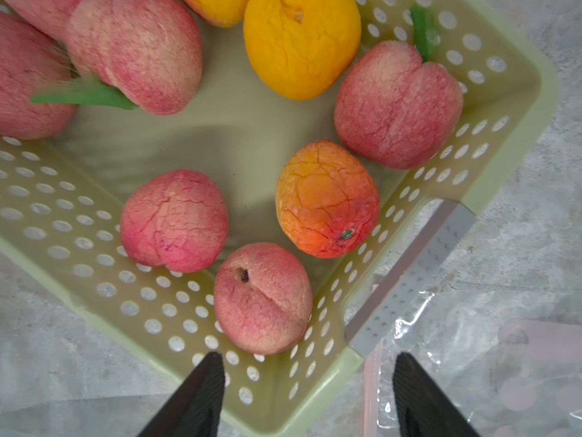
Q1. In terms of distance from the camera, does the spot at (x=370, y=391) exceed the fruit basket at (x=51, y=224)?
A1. Yes.

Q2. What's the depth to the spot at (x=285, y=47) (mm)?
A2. 156

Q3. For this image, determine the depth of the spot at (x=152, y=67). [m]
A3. 0.159

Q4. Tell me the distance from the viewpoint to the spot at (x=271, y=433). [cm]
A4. 15.2

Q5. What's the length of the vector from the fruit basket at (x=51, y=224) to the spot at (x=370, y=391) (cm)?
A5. 24.2

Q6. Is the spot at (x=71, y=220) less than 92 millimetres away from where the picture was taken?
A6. No.

